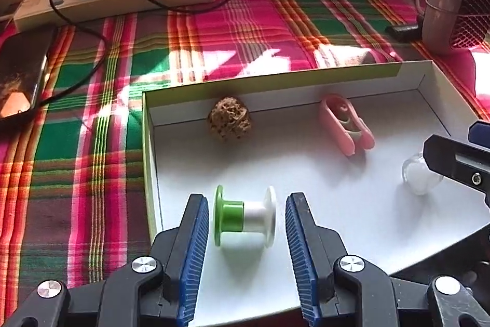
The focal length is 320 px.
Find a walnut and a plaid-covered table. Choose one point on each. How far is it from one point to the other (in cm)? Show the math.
Walnut: at (228, 119), depth ≈ 20.1 cm
Plaid-covered table: at (38, 184), depth ≈ 18.9 cm
Gap across the image ≈ 14.3 cm
Depth gap = 20.1 − 18.9 = 1.2 cm
Total distance = √(gap across the image² + depth gap²) = √(14.3² + 1.2²) = 14.4 cm
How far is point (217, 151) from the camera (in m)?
0.215
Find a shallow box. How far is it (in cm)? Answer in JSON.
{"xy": [427, 101], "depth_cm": 25.9}
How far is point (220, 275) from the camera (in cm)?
16.0
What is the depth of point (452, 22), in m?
0.278
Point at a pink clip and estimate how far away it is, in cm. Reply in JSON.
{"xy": [345, 126], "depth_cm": 22.2}
